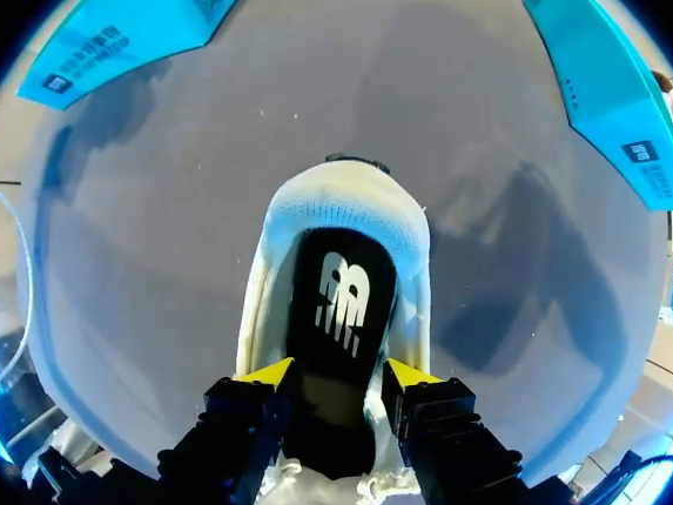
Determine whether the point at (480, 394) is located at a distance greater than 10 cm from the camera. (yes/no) Yes
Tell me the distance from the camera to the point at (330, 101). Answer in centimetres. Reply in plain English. 16.5 cm.
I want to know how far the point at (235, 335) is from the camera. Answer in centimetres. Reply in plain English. About 17.6 cm.
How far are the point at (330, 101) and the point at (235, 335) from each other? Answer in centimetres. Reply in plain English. I get 19.6 cm.
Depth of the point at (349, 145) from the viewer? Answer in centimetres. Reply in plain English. The point at (349, 145) sits about 16.7 cm away.
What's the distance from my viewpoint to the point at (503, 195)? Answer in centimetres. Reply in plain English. It's roughly 16.9 cm from the lens.
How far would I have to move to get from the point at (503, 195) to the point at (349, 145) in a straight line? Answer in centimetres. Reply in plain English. Looks like 13.2 cm.
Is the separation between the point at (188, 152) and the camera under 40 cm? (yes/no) Yes
